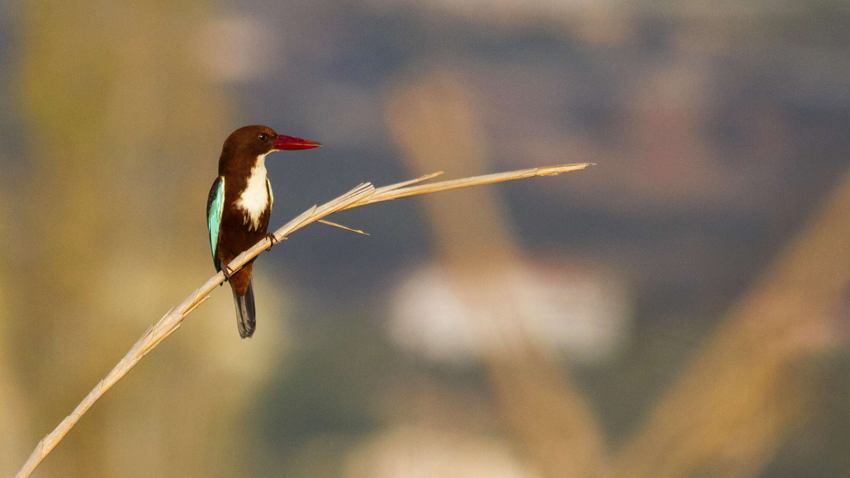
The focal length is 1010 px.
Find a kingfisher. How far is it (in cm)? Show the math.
Position in the image: (244, 208)
Edges: (239, 334), (254, 125)
Size in the image = √((254 - 239)² + (334 - 125)²) = 210 px
Real size ≈ 22.0 cm
Distance = focal length · real size / size in the image = 1010 · 22.0 / 210 = 105.8 cm
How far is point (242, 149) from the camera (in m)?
1.00
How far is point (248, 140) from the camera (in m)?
0.99
